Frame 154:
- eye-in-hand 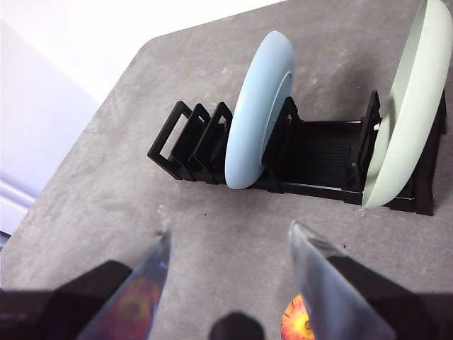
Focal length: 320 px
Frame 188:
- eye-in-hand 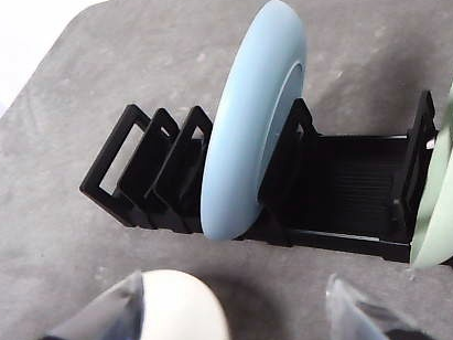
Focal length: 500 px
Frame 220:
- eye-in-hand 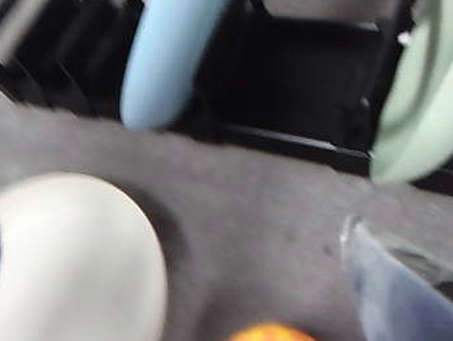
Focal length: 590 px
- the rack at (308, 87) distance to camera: 0.44 m
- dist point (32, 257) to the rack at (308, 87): 0.24 m
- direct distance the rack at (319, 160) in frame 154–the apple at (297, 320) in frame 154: 0.22 m
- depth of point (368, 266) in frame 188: 0.40 m
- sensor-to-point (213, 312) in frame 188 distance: 0.42 m
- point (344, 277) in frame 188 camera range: 0.40 m
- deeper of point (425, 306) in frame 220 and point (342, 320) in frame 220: point (342, 320) in frame 220
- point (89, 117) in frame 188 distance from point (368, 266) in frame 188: 0.52 m
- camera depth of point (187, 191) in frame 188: 0.52 m
